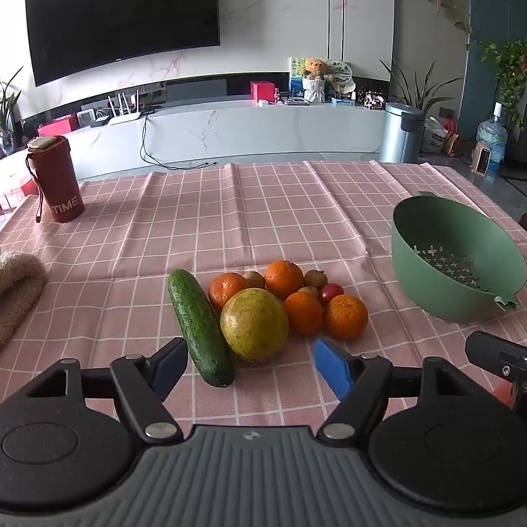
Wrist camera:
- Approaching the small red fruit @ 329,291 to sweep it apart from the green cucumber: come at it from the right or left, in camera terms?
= left
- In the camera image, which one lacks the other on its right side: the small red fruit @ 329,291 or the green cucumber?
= the small red fruit
